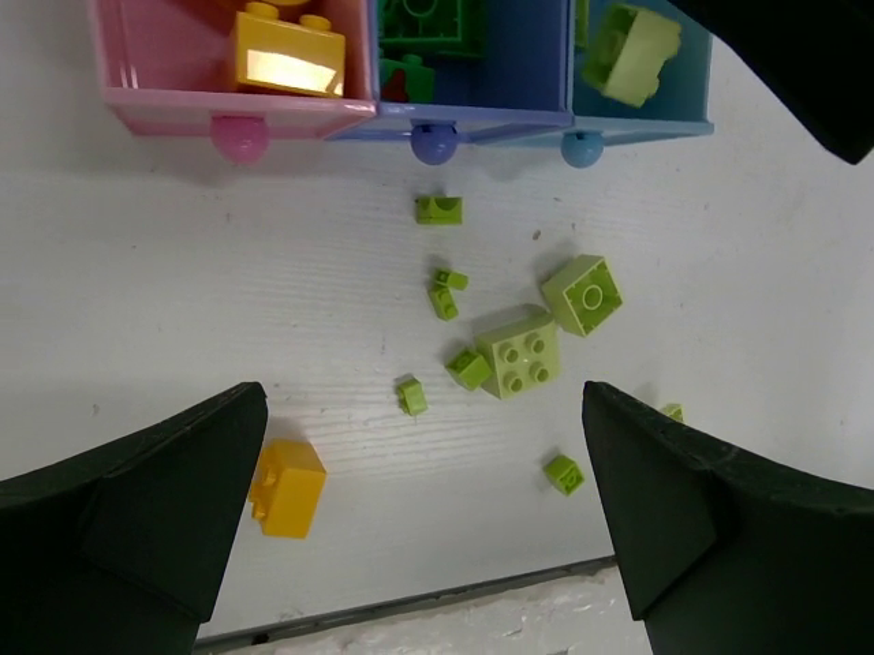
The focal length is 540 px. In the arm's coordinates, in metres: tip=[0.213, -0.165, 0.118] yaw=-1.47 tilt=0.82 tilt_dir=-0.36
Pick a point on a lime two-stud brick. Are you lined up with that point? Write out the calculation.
Lime two-stud brick: pixel (563, 471)
Where the gripper would land, going straight down: (326, 332)
Error right in the picture ≈ 0.134 m
Error up in the picture ≈ -0.093 m
Picture right, in the arm's axes = (cos(yaw), sin(yaw)) = (cos(-1.47), sin(-1.47)) = (0.101, -0.995)
Picture up, in the arm's axes = (-sin(yaw), cos(yaw)) = (0.995, 0.101)
Move = error right · picture right + error up · picture up = 0.134 · (0.101, -0.995) + (-0.093) · (0.995, 0.101) = (-0.079, -0.143) m
Goal = tip + move = (0.213, -0.165) + (-0.079, -0.143) = (0.134, -0.308) m
Distance to move = √((-0.079)² + (-0.143)²) = 0.163 m
Lined up (within 0.02 m)? 0.163 ≥ 0.02, so no
